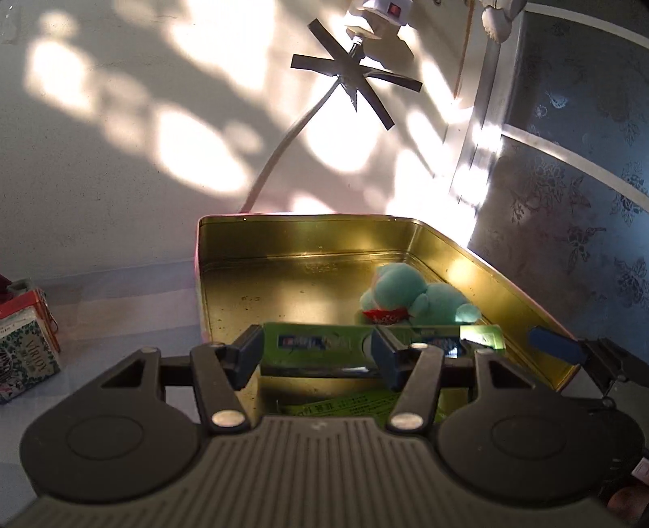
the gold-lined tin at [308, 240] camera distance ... 38.0 centimeters
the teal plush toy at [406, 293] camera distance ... 25.9 centimeters
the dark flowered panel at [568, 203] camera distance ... 37.6 centimeters
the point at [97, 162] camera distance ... 24.7 centimeters
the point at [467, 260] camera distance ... 35.0 centimeters
